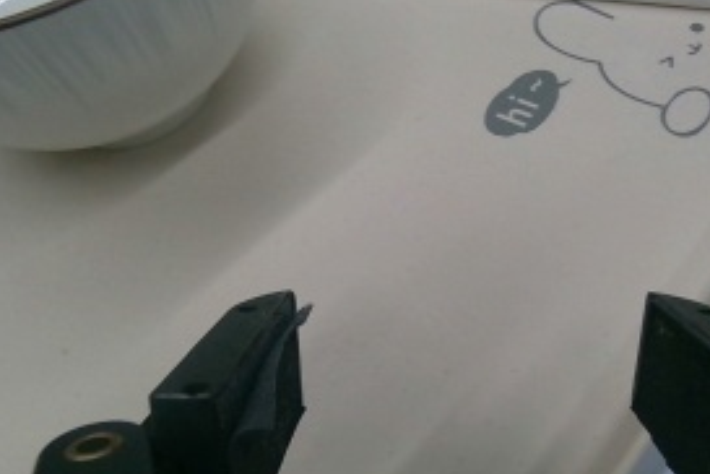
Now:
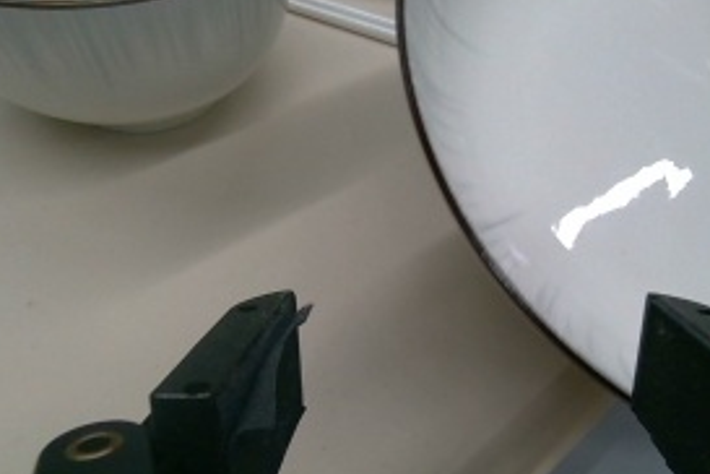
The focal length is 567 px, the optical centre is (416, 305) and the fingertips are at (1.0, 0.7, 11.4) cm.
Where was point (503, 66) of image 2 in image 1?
out of view
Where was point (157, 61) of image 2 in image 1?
[123, 62]
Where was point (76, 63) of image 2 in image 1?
[41, 88]
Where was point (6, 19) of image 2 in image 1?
out of view
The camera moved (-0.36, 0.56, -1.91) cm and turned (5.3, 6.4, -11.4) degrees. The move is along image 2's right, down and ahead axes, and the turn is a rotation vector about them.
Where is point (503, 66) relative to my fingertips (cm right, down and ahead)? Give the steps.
Match in image 1: out of view, so can't triangulate
Depth by eye ≈ 14.7 cm
Right of the camera = (x - centre x) * depth / focal length = (503 - 416) * 14.7 / 567 = 2.3 cm
Down from the camera = (y - centre y) * depth / focal length = (66 - 305) * 14.7 / 567 = -6.2 cm
From the fingertips = (right, down, depth) - fingertips = (2.3, -6.2, 14.7) - (1.0, 0.7, 11.4) = (1.3, -6.9, 3.3) cm
Between the fingers? no
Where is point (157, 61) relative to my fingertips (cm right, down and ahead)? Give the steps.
Match in image 1: (123, 62)
Lens distortion: small
With the camera's turn undone = (123, 62) rotated by (-5.3, -6.4, 11.4) degrees = (103, 49)
Parallax in x = 103 - 157 = -54 px
Pixels from centre = 103 - 416 = -313 px
Depth = (focal length * move right - pixels from centre * move ahead) / parallax = (567 * (-0.36) - (-313) * (-1.91)) / (-54) = (-204.12 - 597.83) / (-54) = -801.95 / (-54) = 14.9 cm
Right of the camera = (x - centre x) * depth / focal length = (157 - 416) * 14.9 / 567 = -6.8 cm
Down from the camera = (y - centre y) * depth / focal length = (61 - 305) * 14.9 / 567 = -6.4 cm
From the fingertips = (right, down, depth) - fingertips = (-6.8, -6.4, 14.9) - (1.0, 0.7, 11.4) = (-7.8, -7.1, 3.5) cm
Between the fingers? no
